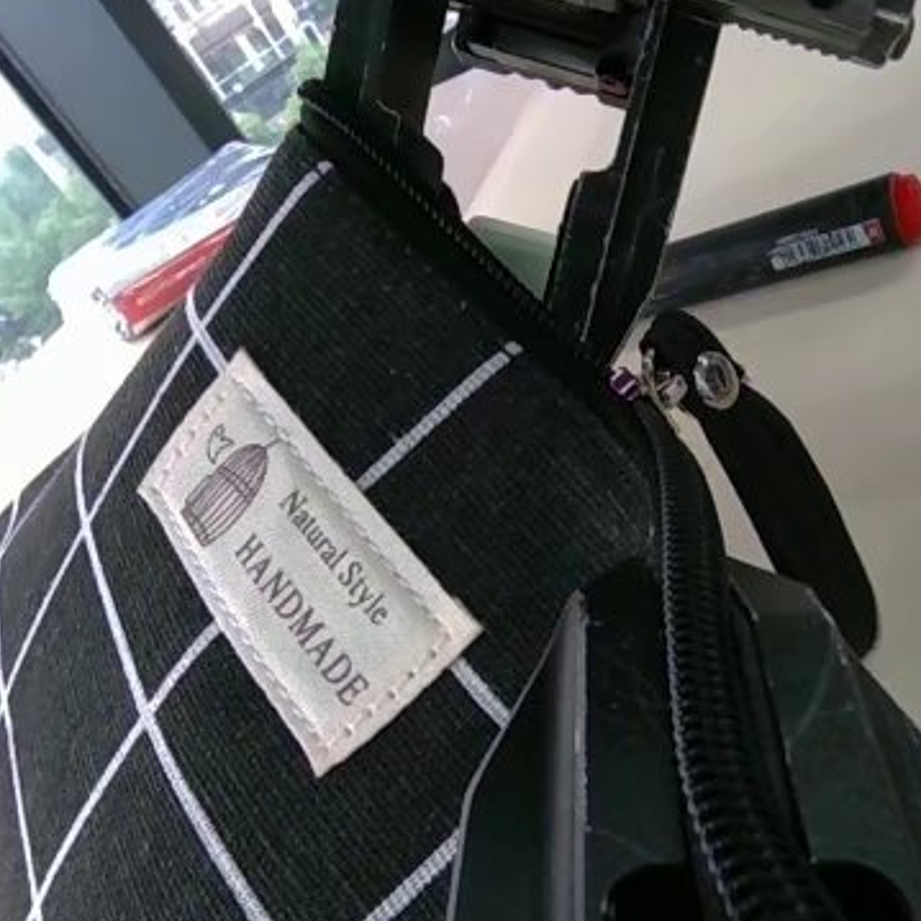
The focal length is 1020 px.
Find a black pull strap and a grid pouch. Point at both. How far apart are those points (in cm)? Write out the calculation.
Black pull strap: pixel (776, 475), depth: about 14.1 cm
Grid pouch: pixel (268, 609), depth: about 13.5 cm
Difference in the image plane: about 7.1 cm
Depth difference = 14.1 - 13.5 = 0.6 cm
Distance = sqrt(difference in the image plane^2 + depth difference^2) = sqrt(7.1^2 + 0.6^2) = 7.1 cm
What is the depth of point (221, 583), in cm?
14.3
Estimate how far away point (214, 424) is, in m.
0.153
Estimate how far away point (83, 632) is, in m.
0.167
